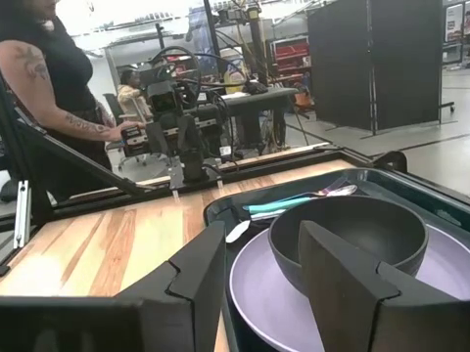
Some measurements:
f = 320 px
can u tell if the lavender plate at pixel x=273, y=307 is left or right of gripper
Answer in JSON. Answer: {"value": "right"}
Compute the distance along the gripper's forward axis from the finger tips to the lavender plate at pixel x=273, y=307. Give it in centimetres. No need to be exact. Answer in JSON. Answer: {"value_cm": 18}
